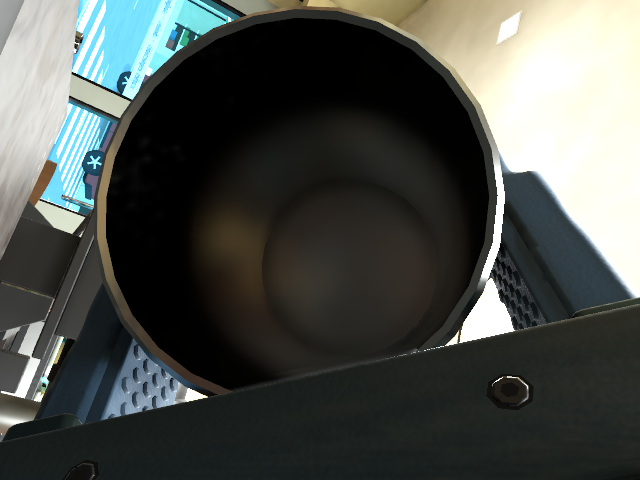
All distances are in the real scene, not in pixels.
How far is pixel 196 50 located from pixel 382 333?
4.55 inches

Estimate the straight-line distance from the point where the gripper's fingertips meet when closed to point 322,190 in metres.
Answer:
0.048

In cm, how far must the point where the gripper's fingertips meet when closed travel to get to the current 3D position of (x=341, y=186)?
4.8

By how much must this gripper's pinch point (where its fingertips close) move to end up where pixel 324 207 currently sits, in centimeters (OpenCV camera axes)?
(0.2, -0.1, 4.6)

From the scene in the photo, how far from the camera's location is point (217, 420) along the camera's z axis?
6.6cm

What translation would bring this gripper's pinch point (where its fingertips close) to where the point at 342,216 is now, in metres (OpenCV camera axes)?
(0.009, 0.003, 0.044)

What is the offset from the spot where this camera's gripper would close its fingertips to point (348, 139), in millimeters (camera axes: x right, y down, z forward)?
(9, -19, 8)

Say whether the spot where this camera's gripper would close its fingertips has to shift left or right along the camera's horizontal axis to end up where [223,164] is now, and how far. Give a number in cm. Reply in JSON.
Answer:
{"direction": "left", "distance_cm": 2.5}

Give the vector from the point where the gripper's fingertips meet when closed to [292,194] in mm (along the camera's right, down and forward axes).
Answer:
(-10, -5, 43)

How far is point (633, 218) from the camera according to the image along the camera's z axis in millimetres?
2471

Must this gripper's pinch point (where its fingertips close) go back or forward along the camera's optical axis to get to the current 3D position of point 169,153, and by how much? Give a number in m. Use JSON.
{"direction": "back", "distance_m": 0.030}

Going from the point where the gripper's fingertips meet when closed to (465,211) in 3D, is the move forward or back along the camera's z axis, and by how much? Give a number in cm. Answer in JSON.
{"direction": "back", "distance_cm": 3.3}

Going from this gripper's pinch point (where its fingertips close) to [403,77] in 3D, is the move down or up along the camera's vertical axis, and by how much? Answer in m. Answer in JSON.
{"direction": "up", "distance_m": 0.022}

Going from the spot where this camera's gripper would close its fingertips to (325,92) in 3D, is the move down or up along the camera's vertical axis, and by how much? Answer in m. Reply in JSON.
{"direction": "up", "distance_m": 0.025}

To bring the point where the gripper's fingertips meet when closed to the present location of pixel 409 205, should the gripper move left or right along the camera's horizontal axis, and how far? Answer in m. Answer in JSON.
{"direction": "right", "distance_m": 0.032}

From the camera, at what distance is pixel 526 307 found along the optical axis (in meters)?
0.090

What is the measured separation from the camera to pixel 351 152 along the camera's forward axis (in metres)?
0.171

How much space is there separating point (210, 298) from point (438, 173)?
67 mm

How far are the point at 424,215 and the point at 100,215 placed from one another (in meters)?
0.113

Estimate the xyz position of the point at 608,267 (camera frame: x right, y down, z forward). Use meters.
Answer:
(0.046, 0.004, 0.086)
